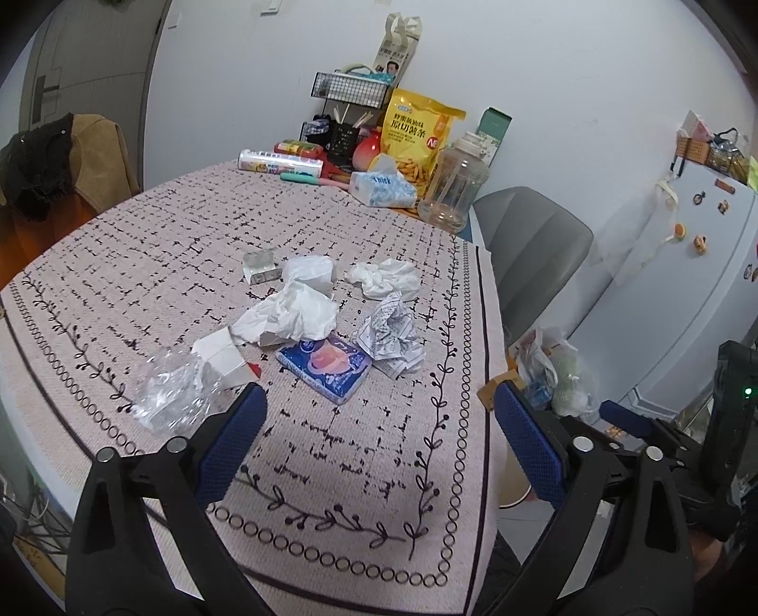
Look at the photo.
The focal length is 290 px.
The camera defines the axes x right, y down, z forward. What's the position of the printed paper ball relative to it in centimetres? (1.1, 2.7, 25.9)
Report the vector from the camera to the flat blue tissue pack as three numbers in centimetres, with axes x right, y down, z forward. (-4.3, 5.3, 23.5)
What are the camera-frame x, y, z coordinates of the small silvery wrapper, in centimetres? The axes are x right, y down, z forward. (-14.0, -4.6, 32.3)
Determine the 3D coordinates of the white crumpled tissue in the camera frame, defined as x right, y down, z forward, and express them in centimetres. (-6.6, 1.0, 22.5)
